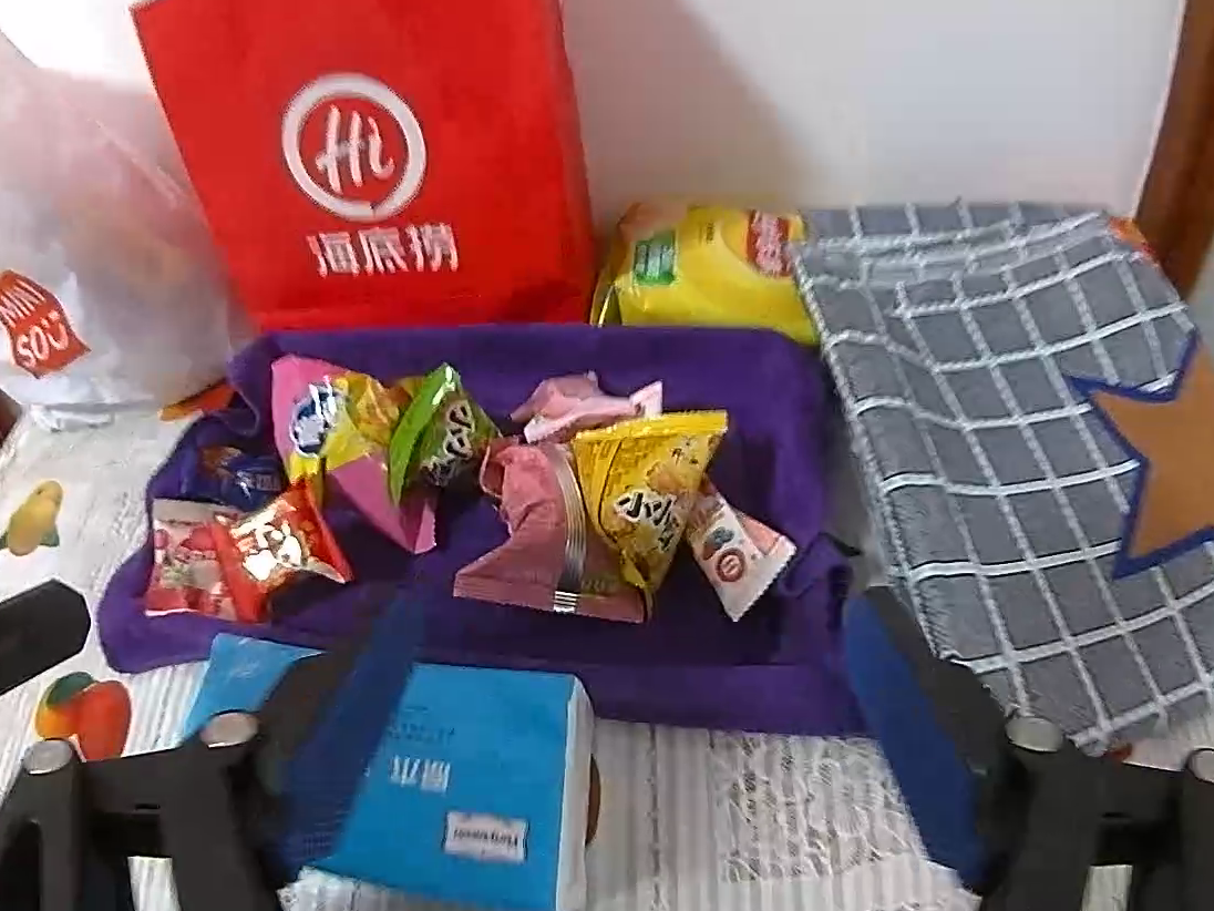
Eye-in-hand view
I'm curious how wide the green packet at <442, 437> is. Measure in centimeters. Looks like 5.3 centimeters.
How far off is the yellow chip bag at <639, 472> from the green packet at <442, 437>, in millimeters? That's roughly 98 millimeters.
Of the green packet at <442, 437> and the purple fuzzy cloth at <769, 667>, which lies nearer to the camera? It's the purple fuzzy cloth.
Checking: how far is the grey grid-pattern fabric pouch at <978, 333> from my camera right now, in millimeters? Estimated at 366 millimeters.
